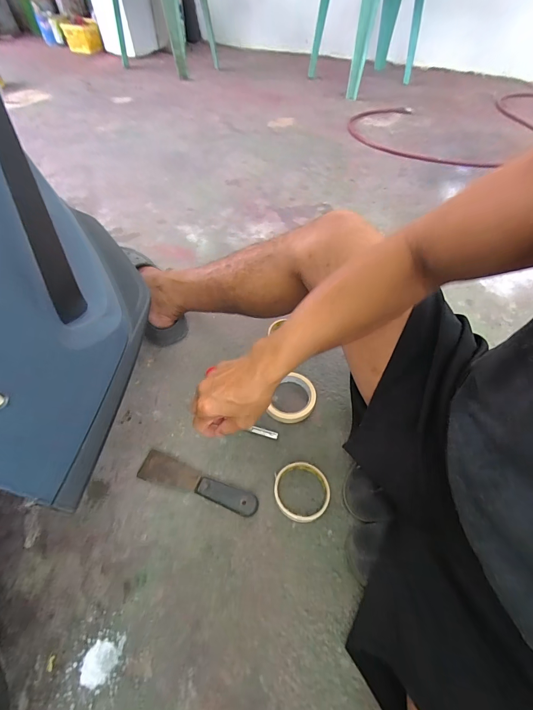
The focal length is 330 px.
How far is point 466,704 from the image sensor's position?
26.0 centimetres

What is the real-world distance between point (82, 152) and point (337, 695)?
161.8 cm

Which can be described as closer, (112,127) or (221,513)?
(221,513)

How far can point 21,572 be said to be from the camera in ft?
1.51

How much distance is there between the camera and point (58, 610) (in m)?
0.44

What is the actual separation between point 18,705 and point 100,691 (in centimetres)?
9.4

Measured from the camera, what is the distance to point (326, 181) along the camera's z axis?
109.9 centimetres

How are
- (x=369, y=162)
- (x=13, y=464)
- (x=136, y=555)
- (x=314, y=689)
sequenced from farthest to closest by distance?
(x=369, y=162), (x=136, y=555), (x=314, y=689), (x=13, y=464)

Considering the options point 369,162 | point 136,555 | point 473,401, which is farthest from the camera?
point 369,162

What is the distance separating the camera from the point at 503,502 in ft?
0.86

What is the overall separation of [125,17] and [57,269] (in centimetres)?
222.1

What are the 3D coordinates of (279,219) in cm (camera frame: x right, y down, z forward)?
(3.7, -39.3, 96.1)

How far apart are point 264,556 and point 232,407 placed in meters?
0.24

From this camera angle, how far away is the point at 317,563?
46.5 centimetres

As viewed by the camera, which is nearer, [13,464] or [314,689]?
[13,464]

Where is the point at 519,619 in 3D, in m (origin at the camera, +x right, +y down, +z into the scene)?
(0.182, 0.191, 0.239)

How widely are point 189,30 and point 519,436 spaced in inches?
107.16

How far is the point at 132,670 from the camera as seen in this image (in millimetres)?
399

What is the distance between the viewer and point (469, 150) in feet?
4.12

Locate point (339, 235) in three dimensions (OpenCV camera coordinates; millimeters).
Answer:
(101, -165, 459)

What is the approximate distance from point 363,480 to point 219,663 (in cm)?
30.1

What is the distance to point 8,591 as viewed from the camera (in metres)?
0.45
